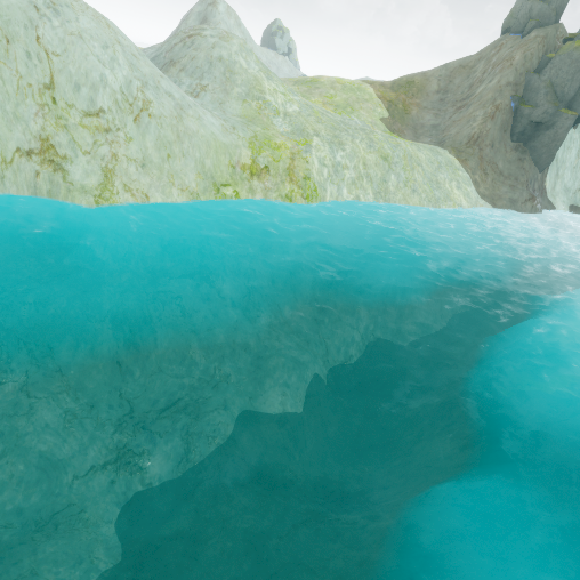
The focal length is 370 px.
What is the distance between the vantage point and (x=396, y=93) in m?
42.3

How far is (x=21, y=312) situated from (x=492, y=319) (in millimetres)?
29168

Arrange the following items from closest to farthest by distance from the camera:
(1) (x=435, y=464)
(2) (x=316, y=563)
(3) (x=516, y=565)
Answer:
(3) (x=516, y=565) → (2) (x=316, y=563) → (1) (x=435, y=464)

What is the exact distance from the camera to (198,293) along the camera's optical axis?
1736cm

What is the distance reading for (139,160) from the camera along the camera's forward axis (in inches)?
748

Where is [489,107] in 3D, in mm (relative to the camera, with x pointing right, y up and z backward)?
(18926, 17208, -36560)

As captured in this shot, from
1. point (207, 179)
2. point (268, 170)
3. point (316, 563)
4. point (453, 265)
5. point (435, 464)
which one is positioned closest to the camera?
point (316, 563)

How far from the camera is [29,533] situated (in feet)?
36.5

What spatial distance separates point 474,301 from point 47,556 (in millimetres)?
29242

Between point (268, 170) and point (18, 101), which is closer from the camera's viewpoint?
point (18, 101)

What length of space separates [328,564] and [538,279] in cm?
3365

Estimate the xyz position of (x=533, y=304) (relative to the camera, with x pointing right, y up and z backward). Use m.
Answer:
(17.88, -1.14, -27.29)

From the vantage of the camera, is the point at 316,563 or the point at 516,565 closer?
the point at 516,565

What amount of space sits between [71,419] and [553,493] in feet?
53.6

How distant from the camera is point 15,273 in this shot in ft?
49.4

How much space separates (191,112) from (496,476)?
21974mm

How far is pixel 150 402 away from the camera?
15.1 metres

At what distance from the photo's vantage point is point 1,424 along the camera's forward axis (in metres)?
12.3

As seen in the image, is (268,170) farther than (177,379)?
Yes

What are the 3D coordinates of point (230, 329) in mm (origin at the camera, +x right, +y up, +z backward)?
(-2946, -1965, -17640)

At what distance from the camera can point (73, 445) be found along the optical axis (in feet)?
42.2

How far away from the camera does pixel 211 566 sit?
11472 mm

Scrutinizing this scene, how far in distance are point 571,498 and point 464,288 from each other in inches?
773
